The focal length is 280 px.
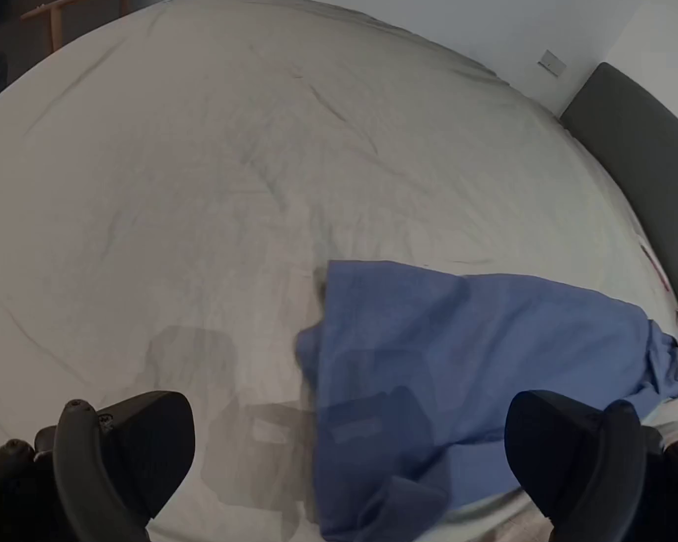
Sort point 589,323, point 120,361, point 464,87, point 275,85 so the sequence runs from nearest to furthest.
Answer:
point 120,361
point 589,323
point 275,85
point 464,87

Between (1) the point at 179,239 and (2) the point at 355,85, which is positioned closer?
(1) the point at 179,239

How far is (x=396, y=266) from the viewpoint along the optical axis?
0.672 feet

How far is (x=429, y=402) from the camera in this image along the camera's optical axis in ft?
0.529

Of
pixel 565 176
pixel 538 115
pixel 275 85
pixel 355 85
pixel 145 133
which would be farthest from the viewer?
pixel 538 115

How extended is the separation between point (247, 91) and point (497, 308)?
35.8cm

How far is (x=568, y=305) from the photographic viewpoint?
0.238 meters

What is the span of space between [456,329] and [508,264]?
4.73 inches

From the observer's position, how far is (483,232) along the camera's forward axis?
268mm

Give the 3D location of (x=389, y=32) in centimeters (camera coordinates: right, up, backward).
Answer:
(17.3, 85.3, -74.8)

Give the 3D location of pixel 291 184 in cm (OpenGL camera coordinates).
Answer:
(-4.0, 7.2, -22.5)

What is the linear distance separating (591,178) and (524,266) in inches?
31.87

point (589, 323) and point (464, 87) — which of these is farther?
point (464, 87)

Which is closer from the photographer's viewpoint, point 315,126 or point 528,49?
point 315,126

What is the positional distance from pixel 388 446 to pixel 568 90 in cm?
189.8

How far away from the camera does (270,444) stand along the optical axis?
0.430ft

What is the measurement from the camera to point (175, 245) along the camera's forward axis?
0.169 m

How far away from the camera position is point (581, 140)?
39.27 inches

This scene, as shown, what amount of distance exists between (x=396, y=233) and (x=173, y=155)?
0.680 feet

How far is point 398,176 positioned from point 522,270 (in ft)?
0.549

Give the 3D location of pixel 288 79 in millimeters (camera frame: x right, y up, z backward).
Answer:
(-73, 265, -325)

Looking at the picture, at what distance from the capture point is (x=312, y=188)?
0.229m

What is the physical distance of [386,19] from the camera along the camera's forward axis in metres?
0.881
